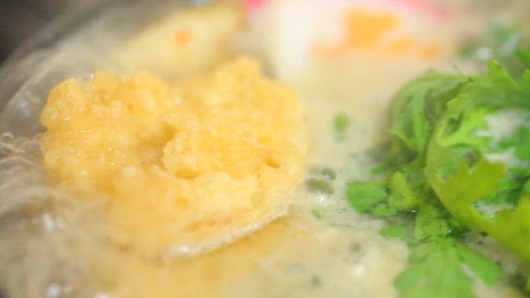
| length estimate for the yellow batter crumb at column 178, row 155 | 0.050 metres. |
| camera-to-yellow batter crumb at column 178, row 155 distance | 0.197 metres. |
